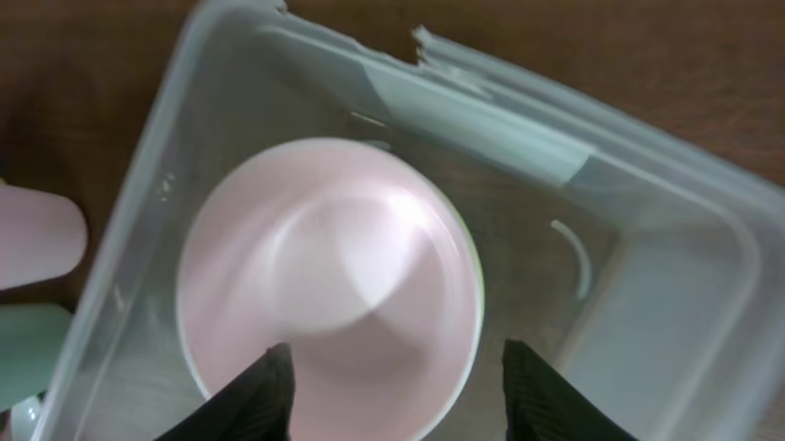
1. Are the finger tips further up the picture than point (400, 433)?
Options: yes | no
yes
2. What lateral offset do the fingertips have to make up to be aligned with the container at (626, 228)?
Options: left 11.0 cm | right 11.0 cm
right 11.0 cm
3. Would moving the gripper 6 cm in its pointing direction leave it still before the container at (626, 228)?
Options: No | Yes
Yes
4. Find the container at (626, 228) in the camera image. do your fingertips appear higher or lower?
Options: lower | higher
lower
